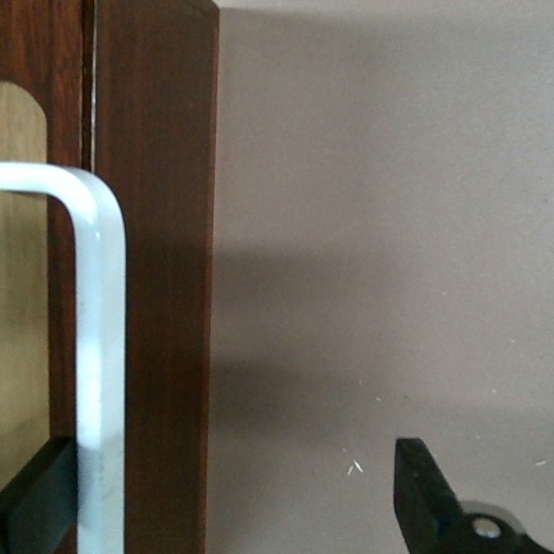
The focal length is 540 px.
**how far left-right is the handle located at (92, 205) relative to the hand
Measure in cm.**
left: 3.5 centimetres

